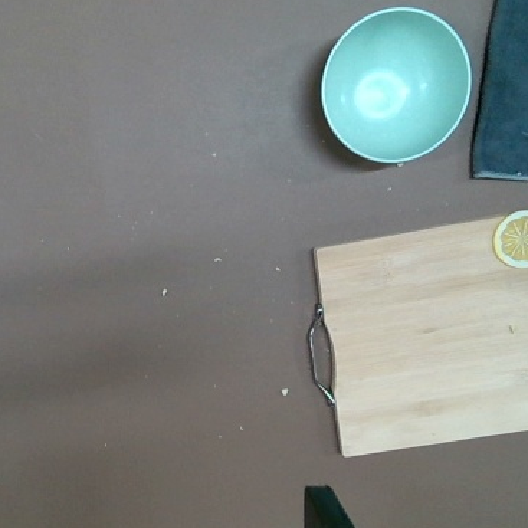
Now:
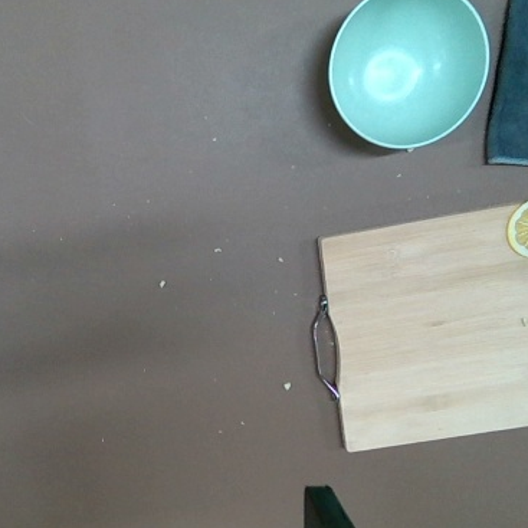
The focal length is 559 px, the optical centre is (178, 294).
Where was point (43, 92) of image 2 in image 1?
[53, 110]
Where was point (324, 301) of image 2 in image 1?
[319, 309]
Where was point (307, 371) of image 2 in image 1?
[303, 377]
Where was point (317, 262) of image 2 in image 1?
[312, 271]
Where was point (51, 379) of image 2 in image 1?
[56, 384]
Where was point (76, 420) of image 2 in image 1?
[80, 425]
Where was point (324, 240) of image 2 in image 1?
[319, 251]
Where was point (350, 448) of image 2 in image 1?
[346, 452]
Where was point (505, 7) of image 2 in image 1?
[486, 33]
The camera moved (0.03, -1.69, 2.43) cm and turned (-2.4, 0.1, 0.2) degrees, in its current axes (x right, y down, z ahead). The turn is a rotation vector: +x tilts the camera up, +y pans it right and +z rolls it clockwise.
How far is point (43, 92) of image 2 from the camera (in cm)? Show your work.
Same point in image 1: (53, 110)
Lens distortion: small
Without the rotation = (53, 110) rotated by (2.4, -0.1, -0.2) degrees = (49, 84)
Parallax in y = 84 − 92 = -8 px, too small to triangulate
Depth ≈ 53.3 cm
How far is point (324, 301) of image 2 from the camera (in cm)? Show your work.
Same point in image 1: (319, 309)
Lens distortion: small
Without the rotation = (319, 309) rotated by (2.4, -0.1, -0.2) degrees = (318, 285)
Parallax in y = 285 − 301 = -16 px
Pixels from centre = 285 − 294 = -9 px
Depth = (focal length × move down − pixels from centre × move ahead) ÷ parallax = (559 × (-1.69) − (-9) × 2.43) ÷ (-16) = (-944.71 − (-21.87)) ÷ (-16) = -922.84 ÷ (-16) = 57.7 cm
